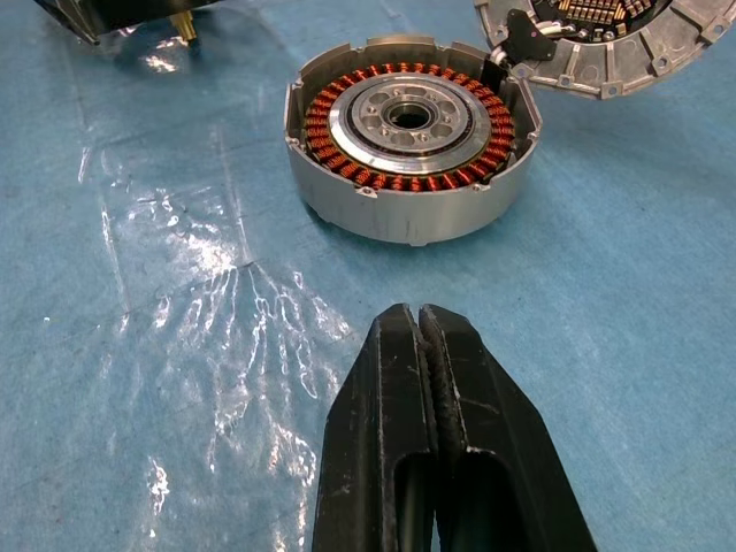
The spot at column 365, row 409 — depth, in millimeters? Depth: 66mm.
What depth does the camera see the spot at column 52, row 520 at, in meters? Approximately 0.12m.
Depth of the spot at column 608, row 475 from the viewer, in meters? It's about 0.13m away.
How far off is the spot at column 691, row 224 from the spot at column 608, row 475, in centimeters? About 11cm.
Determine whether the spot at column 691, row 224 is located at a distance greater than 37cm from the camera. No
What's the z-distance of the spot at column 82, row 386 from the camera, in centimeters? 15cm, roughly.
